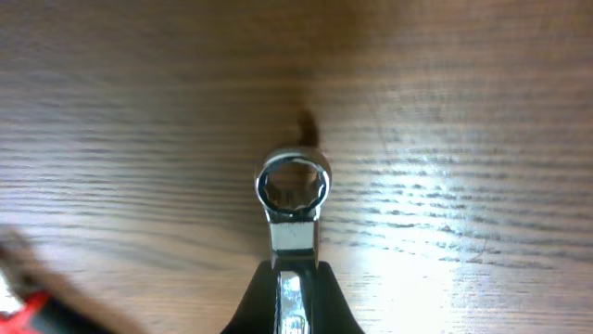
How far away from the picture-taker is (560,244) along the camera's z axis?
3.68 inches

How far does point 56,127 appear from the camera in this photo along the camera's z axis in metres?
0.086

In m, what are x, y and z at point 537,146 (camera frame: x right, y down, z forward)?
(0.064, -0.005, 0.078)

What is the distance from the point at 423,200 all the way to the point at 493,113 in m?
0.030

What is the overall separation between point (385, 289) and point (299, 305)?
0.039m

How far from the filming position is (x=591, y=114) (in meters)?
0.073

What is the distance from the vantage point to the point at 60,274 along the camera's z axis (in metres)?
0.119

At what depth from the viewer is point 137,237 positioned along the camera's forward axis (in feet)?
0.345

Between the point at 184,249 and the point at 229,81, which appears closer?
the point at 229,81

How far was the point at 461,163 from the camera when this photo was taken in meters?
0.082

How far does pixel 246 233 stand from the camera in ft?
0.330

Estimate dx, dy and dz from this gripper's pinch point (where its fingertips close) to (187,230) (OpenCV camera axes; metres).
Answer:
(-0.036, -0.013, 0.007)

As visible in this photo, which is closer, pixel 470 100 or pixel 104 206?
pixel 470 100

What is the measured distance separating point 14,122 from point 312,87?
86 millimetres

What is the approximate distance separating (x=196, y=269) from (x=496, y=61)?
11.2cm

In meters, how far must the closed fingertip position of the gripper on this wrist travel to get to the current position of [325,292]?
0.026

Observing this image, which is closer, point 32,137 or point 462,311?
point 32,137

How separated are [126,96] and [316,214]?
0.196 ft

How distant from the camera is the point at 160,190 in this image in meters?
0.094

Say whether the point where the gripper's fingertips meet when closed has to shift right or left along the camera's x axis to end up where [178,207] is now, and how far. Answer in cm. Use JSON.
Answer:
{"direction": "left", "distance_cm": 3.7}

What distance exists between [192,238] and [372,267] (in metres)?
0.063

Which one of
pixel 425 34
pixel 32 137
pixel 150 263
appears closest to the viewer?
pixel 425 34

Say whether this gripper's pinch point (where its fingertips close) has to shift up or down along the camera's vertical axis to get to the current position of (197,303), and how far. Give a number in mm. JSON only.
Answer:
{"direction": "down", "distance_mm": 21}

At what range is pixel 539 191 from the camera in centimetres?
8.5

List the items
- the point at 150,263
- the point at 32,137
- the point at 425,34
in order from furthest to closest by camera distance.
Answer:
the point at 150,263 → the point at 32,137 → the point at 425,34

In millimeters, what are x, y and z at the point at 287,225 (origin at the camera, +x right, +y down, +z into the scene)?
(-2, 16, 81)

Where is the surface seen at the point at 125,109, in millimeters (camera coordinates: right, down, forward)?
(-46, -15, 81)
